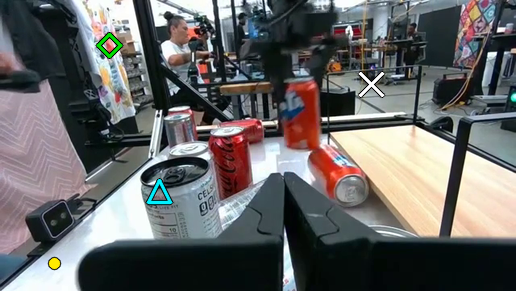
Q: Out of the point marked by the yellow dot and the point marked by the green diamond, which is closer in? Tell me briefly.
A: The point marked by the yellow dot.
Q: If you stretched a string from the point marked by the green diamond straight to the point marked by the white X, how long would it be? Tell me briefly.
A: Roughly 13.9 feet.
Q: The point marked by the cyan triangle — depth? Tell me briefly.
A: It's 0.8 feet away.
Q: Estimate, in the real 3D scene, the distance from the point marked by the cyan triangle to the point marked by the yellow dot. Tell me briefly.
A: My estimate is 0.8 feet.
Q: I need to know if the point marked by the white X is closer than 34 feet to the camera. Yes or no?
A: yes
